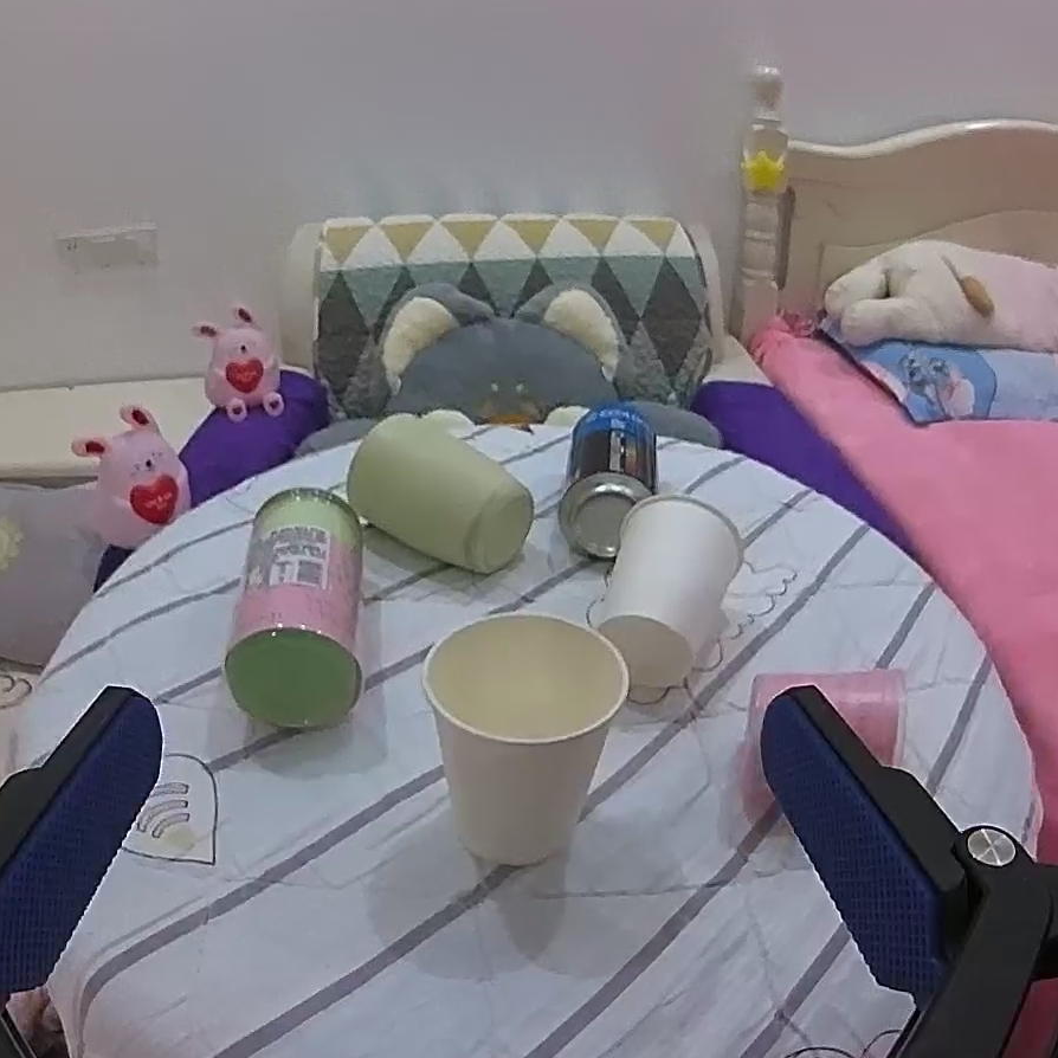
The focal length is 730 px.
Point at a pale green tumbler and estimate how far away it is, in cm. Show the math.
Pixel: (440, 501)
Edges: (365, 439), (515, 560)
Size in the image = sqrt((515 - 365)**2 + (560 - 439)**2) = 193 px
Physical size ~ 11.9 cm
Distance from the camera = focal length * physical size / size in the image = 730 * 11.9 / 193 = 45.0 cm
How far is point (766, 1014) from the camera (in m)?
0.188
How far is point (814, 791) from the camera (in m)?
0.085
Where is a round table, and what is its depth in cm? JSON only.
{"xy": [472, 1030], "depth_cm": 19.7}
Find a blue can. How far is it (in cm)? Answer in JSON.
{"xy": [607, 473], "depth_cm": 42.6}
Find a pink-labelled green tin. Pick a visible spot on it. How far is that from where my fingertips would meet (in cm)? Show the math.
Where the fingertips would meet: pixel (454, 672), depth ~ 13.1 cm
Pink-labelled green tin: pixel (297, 625), depth ~ 30.6 cm
Ahead = object depth - fingertip depth = 30.6 - 13.1 = 17.5 cm
Right of the fingertips ~ -6.8 cm
Down from the fingertips ~ 2.7 cm
Straight-line distance = sqrt(ahead**2 + right**2 + down**2) = sqrt(17.5**2 + (-6.8)**2 + 2.7**2) = 19.0 cm
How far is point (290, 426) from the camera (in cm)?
101.4
